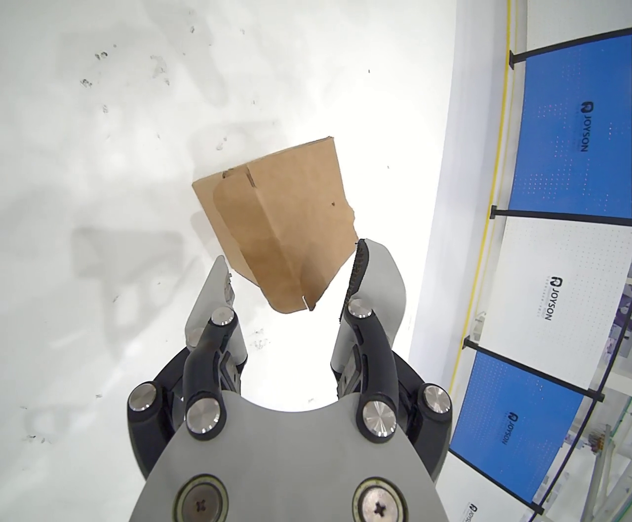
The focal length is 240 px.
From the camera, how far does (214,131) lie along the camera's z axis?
18.9cm

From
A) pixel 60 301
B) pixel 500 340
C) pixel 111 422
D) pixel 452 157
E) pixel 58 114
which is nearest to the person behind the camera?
pixel 58 114

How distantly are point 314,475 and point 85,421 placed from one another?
22.7cm

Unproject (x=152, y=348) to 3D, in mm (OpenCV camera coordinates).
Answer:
(-119, 75, 198)

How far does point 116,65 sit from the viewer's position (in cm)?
14.9

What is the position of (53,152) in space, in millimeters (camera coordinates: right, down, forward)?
(-152, -66, 143)

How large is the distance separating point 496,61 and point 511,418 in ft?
10.56

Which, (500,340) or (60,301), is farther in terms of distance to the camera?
(500,340)

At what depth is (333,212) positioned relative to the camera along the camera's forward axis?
150 millimetres

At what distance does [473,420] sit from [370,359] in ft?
11.41

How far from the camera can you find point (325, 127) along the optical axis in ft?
0.80

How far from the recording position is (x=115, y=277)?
0.573ft

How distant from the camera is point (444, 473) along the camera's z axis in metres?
2.70

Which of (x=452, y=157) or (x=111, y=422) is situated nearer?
(x=111, y=422)

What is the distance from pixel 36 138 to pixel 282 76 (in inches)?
7.30

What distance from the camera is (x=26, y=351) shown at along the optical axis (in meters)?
0.15

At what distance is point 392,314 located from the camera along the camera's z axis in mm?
91

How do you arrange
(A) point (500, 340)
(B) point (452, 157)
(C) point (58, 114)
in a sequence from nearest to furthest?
(C) point (58, 114)
(B) point (452, 157)
(A) point (500, 340)

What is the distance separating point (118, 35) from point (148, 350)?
0.23 m

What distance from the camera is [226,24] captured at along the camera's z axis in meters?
0.18

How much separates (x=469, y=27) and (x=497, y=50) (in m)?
0.53

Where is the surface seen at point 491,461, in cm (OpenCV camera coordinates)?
(208.5, 215.1, 225.2)

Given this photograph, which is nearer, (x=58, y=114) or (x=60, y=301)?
(x=58, y=114)
